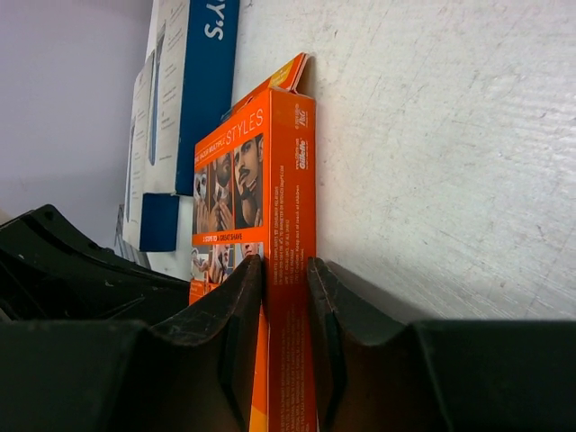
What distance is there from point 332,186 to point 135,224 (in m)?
0.26

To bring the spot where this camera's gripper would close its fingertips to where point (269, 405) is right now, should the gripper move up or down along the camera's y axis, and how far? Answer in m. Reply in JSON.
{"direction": "down", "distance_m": 0.053}

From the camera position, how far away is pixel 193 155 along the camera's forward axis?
0.23 meters

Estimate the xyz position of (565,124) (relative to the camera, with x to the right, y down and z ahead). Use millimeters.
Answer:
(62, -20, 77)

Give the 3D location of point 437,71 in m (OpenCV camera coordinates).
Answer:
(0.045, -0.043, 0.105)

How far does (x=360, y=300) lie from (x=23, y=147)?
0.67m

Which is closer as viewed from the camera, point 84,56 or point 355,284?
point 355,284

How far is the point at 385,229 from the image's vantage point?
121mm

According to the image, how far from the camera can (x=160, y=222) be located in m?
0.34

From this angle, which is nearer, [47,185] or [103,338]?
[103,338]

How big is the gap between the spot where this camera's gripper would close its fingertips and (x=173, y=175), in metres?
0.11

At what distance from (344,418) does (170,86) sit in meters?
0.24

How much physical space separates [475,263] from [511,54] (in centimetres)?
5.4

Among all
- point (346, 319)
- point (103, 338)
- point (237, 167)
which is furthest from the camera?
point (237, 167)

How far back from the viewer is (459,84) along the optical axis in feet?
0.33

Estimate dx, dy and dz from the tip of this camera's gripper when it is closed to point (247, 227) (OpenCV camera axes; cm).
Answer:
(-1.4, -1.3, 0.7)

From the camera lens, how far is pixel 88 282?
0.21 metres

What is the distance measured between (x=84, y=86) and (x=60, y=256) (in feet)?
1.58

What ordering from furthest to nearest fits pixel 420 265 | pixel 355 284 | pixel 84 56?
pixel 84 56
pixel 355 284
pixel 420 265

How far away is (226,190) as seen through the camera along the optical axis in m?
0.18

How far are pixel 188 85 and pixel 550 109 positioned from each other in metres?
0.20

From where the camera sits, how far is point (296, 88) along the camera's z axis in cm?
17.1

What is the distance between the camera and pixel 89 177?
2.100 feet

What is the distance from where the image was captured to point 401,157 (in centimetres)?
11.6

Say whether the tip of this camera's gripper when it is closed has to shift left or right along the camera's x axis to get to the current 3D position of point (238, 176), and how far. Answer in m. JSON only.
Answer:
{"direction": "left", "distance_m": 0.019}

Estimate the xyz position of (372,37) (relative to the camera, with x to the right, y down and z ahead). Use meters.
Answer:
(0.032, -0.065, 0.129)

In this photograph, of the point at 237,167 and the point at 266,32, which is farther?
the point at 266,32
